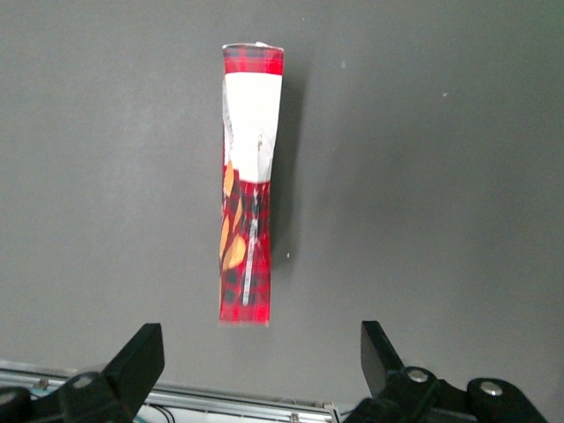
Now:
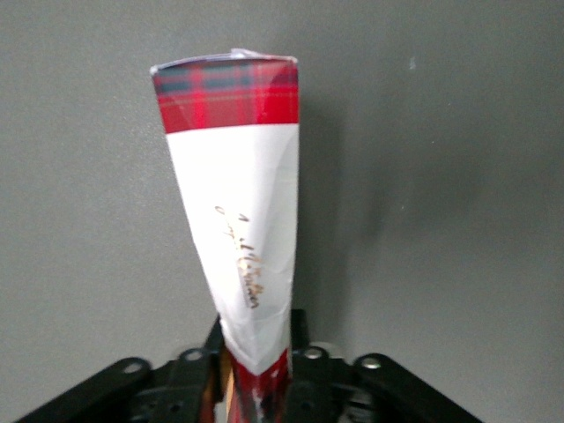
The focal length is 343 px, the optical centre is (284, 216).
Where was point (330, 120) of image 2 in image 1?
[295, 90]
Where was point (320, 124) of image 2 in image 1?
[289, 92]
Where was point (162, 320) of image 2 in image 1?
[180, 206]
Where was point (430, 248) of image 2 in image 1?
[348, 176]
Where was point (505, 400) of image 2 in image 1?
[389, 280]
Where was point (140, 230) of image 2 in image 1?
[174, 145]
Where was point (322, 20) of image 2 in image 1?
[295, 33]
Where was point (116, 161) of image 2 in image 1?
[165, 100]
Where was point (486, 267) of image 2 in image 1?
[381, 191]
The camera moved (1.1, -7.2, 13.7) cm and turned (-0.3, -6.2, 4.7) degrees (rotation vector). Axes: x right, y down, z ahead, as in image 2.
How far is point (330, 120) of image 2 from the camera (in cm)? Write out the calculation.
In image 1: (295, 90)
Lens distortion: small
Without the rotation = (295, 90) rotated by (0.3, 6.2, -4.7) degrees = (322, 85)
Disparity in y = 85 - 120 = -35 px
Pixels from centre = 85 - 216 = -131 px
Depth = (focal length * move down - pixels from centre * move ahead) / disparity = (343 * (-7.2) - (-131) * 13.7) / (-35) = (-2469.6 - (-1794.7)) / (-35) = -674.9 / (-35) = 19.3 cm
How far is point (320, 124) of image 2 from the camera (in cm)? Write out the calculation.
In image 1: (289, 92)
Lens distortion: small
Without the rotation = (289, 92) rotated by (0.3, 6.2, -4.7) degrees = (316, 88)
Disparity in y = 88 - 124 = -36 px
Pixels from centre = 88 - 216 = -128 px
Depth = (focal length * move down - pixels from centre * move ahead) / disparity = (343 * (-7.2) - (-128) * 13.7) / (-36) = (-2469.6 - (-1753.6)) / (-36) = -716 / (-36) = 19.9 cm
